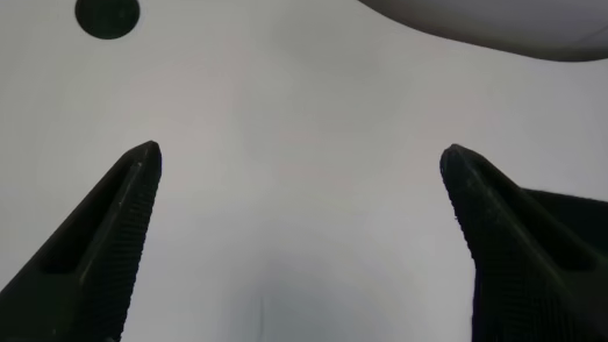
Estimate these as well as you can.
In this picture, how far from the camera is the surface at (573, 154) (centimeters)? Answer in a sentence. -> Relative to the camera, the surface at (573, 154) sits at a depth of 43.9 centimeters.
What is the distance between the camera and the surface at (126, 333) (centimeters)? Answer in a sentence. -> From the lens, the surface at (126, 333) is about 30.9 centimeters away.
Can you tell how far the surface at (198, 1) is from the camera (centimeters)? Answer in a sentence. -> In camera coordinates, the surface at (198, 1) has a depth of 36.9 centimeters.
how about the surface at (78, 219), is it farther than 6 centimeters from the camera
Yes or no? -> Yes
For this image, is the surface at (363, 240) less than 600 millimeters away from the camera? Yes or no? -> Yes
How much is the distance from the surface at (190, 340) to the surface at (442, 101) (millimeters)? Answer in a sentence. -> The vector from the surface at (190, 340) to the surface at (442, 101) has a length of 344 millimeters.
